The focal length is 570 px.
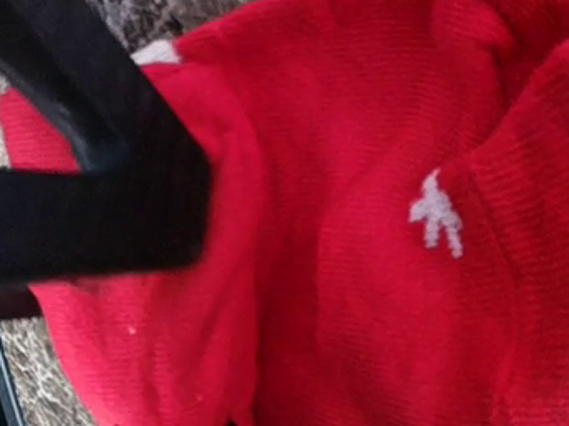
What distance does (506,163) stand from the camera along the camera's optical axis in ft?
0.18

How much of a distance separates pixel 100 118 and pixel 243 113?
2.4 cm

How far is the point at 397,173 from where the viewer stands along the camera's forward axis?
2.65 inches

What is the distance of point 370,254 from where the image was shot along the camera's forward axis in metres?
0.07

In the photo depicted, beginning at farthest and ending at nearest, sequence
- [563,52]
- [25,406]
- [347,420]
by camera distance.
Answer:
[25,406] > [347,420] > [563,52]

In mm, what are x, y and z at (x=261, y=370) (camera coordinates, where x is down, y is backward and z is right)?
(23, -79, -3)

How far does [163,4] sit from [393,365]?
6.5 cm

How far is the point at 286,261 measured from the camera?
0.252 ft

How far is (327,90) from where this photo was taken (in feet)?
0.23

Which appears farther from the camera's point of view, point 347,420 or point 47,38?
point 347,420

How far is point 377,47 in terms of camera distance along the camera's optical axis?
0.07m

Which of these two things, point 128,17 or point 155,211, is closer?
point 155,211

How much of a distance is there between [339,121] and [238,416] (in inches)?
1.64

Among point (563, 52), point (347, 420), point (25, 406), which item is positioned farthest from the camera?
point (25, 406)

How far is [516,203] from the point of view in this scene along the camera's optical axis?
0.06 m

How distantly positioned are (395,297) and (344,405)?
0.054 feet

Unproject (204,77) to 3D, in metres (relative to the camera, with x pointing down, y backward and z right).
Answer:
(-0.018, -0.075, -0.010)

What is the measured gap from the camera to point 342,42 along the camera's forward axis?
0.222ft

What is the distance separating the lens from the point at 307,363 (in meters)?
0.07

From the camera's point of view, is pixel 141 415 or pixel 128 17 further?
pixel 128 17

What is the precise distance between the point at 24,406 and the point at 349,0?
0.452ft

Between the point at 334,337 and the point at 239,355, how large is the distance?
0.042ft

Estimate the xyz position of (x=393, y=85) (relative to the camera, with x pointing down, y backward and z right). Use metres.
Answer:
(-0.015, -0.066, 0.013)
